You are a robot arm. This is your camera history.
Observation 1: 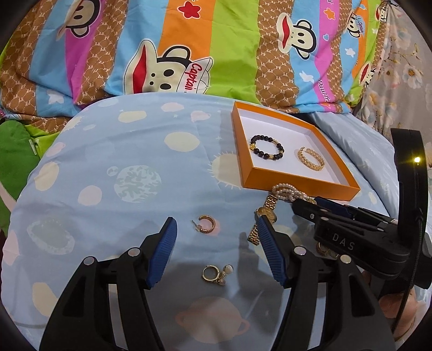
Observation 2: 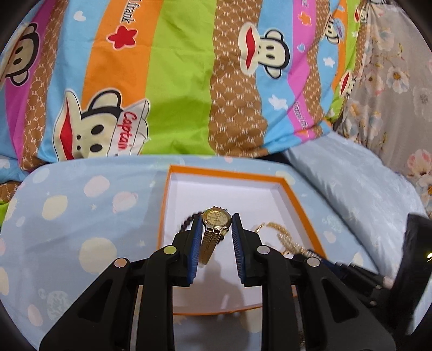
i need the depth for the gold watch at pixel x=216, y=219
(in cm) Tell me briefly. 12.0cm.
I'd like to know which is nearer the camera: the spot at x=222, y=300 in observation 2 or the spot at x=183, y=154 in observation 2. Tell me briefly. Should be the spot at x=222, y=300 in observation 2.
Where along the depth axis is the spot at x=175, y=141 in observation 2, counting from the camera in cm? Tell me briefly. Roughly 30.9cm from the viewpoint.
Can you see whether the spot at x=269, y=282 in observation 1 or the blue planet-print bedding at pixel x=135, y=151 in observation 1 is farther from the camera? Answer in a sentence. The blue planet-print bedding at pixel x=135, y=151 in observation 1 is farther.
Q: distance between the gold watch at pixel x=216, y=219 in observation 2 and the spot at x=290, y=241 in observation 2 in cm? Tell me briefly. Estimated: 15.8cm.
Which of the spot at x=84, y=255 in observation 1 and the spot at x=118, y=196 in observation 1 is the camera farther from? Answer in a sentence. The spot at x=118, y=196 in observation 1 is deeper.
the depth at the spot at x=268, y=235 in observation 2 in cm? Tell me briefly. Somewhere near 21.9cm.
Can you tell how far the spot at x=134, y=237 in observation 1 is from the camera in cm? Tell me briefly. Estimated at 12.2cm.
